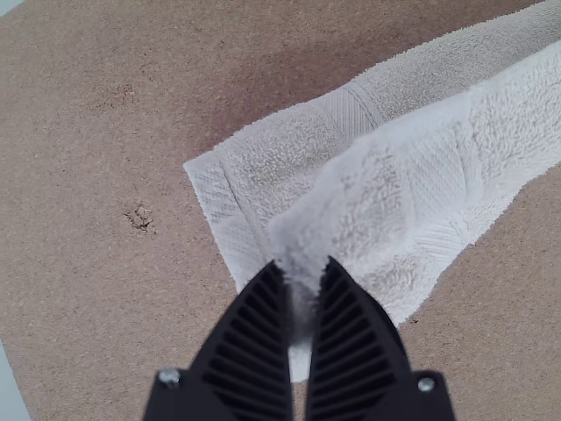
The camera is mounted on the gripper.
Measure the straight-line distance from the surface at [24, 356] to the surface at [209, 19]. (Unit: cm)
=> 22.6 cm
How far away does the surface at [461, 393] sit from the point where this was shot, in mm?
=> 233 mm
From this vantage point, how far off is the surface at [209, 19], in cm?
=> 25.1 cm
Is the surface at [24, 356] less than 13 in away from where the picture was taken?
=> yes
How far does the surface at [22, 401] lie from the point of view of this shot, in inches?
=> 8.8 in
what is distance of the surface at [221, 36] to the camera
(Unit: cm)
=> 25.0 cm
